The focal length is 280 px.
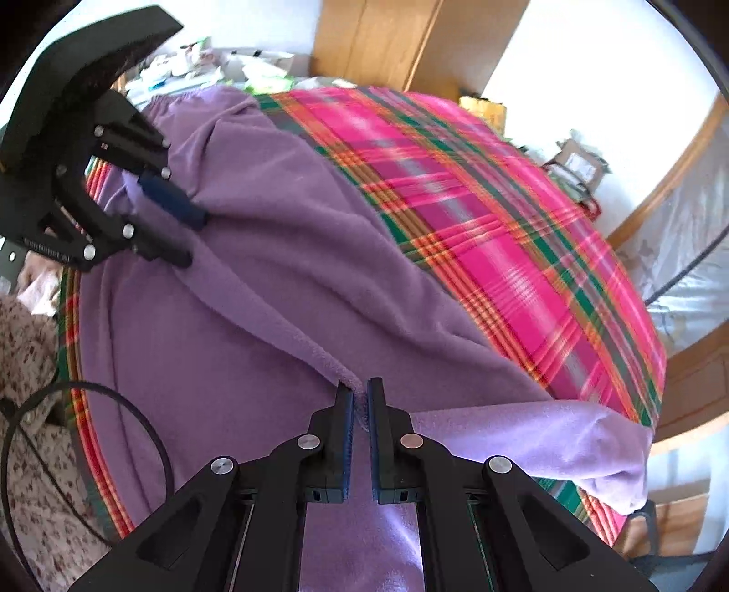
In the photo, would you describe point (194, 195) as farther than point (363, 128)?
No

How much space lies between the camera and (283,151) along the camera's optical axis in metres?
0.195

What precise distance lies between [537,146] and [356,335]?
4.224 ft

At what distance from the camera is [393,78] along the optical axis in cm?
86.1

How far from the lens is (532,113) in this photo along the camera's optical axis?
3.004 ft

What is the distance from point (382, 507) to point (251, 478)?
3.44 inches

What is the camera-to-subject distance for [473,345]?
0.163 meters

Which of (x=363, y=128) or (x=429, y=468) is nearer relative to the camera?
(x=429, y=468)

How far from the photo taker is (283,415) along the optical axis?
135mm

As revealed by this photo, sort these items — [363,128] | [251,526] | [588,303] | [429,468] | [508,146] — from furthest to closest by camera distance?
[508,146]
[363,128]
[588,303]
[429,468]
[251,526]

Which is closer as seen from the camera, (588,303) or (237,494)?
(237,494)

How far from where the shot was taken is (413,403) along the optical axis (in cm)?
15.0

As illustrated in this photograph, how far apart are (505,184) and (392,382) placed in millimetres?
344

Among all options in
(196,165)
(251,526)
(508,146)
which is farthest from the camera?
(508,146)

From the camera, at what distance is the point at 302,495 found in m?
0.061

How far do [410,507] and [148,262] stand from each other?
0.739 ft

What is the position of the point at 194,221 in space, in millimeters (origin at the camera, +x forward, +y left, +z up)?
(162, 116, 63)

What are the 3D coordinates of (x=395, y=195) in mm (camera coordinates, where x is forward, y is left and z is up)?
(250, -30, 112)

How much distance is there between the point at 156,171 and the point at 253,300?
11.0 cm

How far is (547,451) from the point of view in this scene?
5.37 inches

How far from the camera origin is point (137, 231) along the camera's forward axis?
0.116 m

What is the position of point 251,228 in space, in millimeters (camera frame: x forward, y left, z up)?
(172, 75, 57)

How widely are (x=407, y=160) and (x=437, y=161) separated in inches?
1.89
